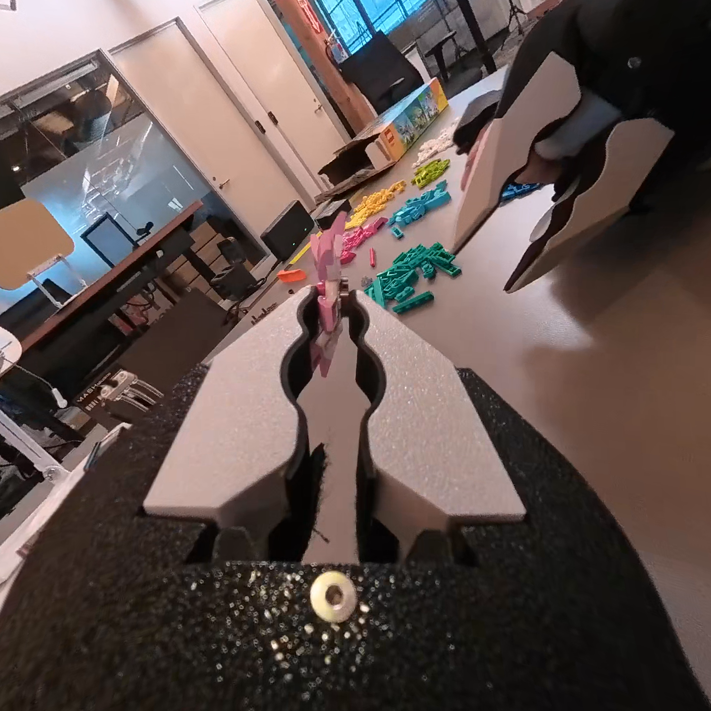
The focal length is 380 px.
Estimate depth: the surface at (210, 301). Reply in plain English.
=> It's 63.7 cm away.
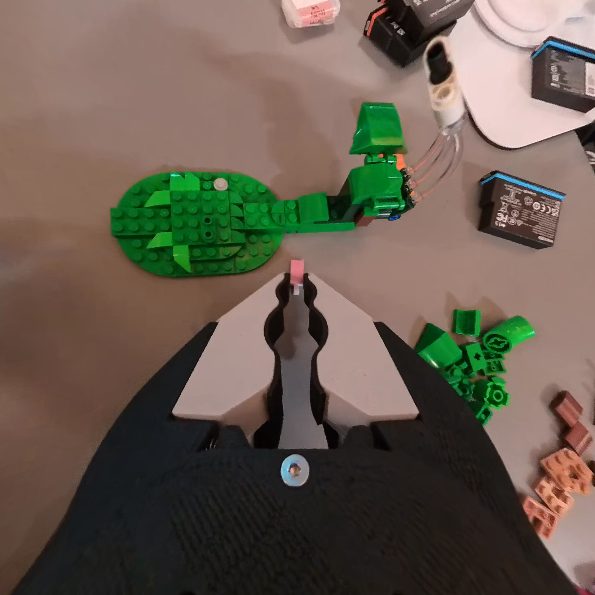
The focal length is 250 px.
Estimate depth: the surface at (443, 95). Reply in plain English.
=> It's 7.4 cm away.
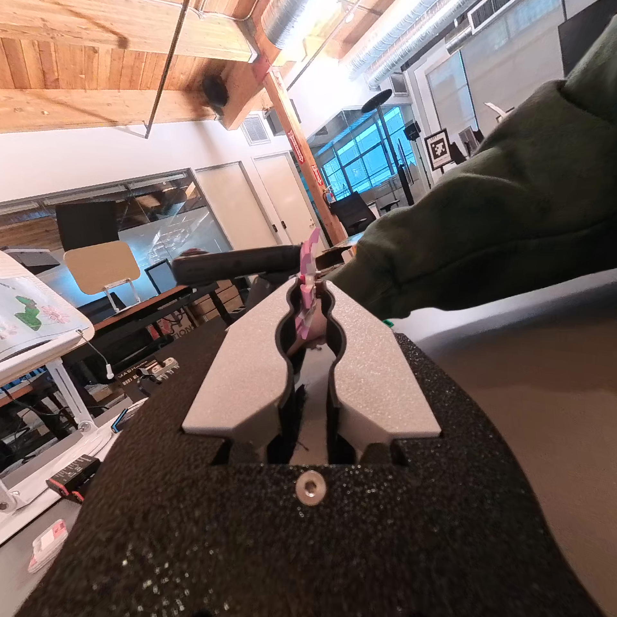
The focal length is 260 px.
Estimate depth: the surface at (46, 203). Reply in plain English.
=> It's 300.0 cm away.
